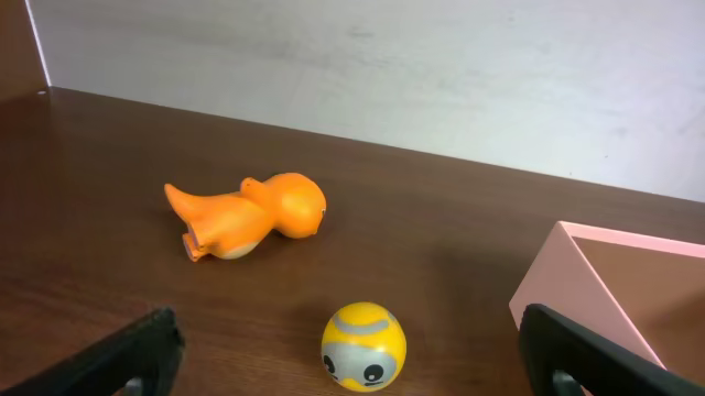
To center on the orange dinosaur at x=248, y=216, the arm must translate left.
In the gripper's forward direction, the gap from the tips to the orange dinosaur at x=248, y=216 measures 8 inches.
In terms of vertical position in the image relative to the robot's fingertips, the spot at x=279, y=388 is further down.
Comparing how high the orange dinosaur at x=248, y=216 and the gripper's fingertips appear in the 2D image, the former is higher.
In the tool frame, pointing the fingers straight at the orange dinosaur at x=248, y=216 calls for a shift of 4 inches left and 3 inches down.
